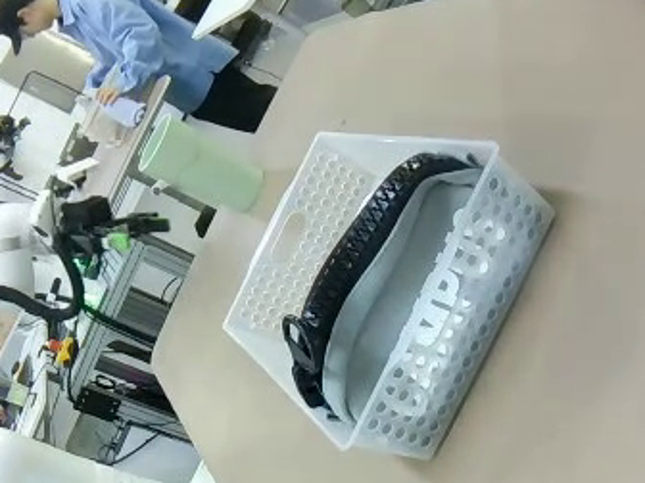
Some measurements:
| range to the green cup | 888 mm |
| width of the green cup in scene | 78 mm |
